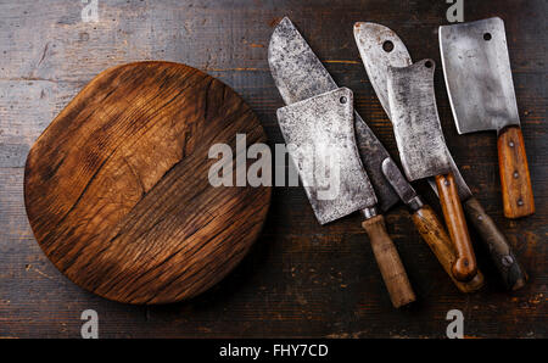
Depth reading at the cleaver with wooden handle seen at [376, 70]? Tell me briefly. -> Around 0.809 meters.
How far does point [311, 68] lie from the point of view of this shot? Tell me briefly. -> It's about 0.807 meters away.
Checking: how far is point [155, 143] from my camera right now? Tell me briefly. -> About 0.771 meters.
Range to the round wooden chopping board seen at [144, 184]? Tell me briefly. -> 0.769 meters or so.
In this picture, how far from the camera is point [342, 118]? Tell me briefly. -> Estimated at 0.790 meters.
